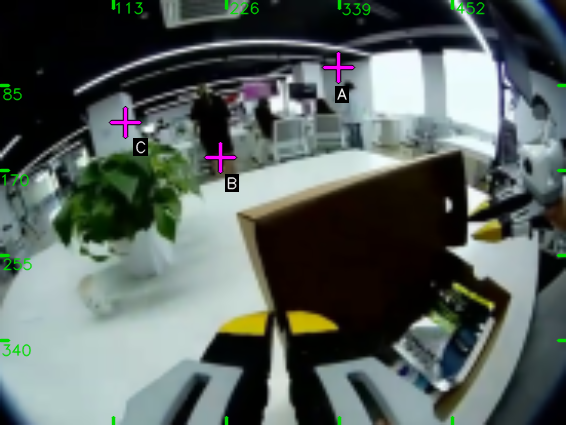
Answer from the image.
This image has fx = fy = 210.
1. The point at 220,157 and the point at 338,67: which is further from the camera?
the point at 338,67
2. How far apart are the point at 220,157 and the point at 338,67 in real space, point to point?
5.48 m
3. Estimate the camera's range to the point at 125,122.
3.55 m
